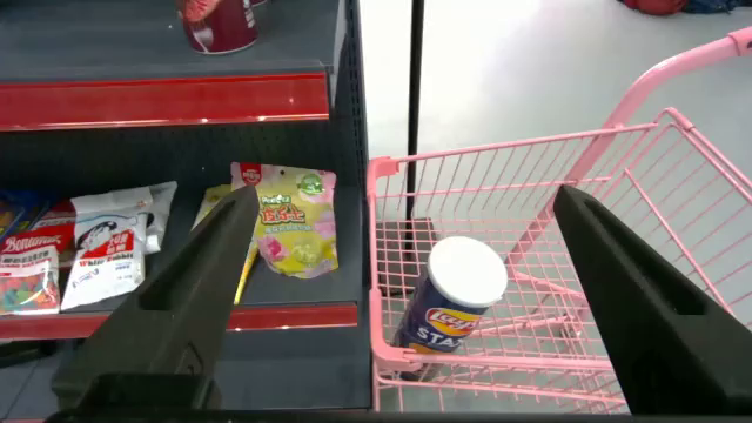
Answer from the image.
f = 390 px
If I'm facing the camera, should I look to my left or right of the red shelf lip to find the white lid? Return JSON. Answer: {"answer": "left"}
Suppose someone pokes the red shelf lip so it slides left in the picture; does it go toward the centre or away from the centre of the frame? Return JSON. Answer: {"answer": "away from the centre"}
